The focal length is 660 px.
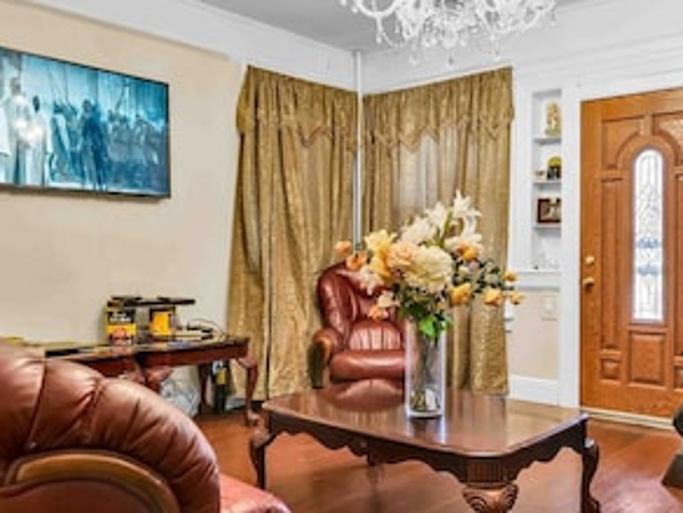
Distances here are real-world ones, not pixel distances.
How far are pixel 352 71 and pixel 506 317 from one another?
2.46 m

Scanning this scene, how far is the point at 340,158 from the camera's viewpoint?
5526 millimetres

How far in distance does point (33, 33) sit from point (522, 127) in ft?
9.93

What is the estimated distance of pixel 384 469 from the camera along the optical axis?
3345 mm

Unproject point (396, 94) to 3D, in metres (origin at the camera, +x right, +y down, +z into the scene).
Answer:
(0.48, -1.32, 5.43)

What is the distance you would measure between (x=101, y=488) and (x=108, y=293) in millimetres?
3717

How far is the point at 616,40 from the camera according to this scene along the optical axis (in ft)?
13.5

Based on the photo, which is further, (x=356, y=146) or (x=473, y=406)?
(x=356, y=146)

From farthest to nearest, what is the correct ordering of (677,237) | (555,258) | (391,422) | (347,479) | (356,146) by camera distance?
(356,146)
(555,258)
(677,237)
(347,479)
(391,422)

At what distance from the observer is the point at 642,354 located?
4031mm

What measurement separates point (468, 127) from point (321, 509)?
3053 millimetres

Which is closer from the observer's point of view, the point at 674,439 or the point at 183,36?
the point at 674,439

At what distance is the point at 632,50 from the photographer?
4.03 m

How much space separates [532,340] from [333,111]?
95.4 inches

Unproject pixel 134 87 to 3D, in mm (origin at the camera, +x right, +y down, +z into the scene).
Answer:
(-1220, -1044, 4471)

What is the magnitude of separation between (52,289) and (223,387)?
1234 mm

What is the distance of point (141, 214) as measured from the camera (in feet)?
15.0

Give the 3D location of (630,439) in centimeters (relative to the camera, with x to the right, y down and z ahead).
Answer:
(172, 109, 371)

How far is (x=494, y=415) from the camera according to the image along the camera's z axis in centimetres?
262

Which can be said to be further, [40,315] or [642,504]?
[40,315]

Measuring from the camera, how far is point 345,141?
5.55 m

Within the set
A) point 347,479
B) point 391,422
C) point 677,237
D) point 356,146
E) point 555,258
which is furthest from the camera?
point 356,146

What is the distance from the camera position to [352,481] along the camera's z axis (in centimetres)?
321
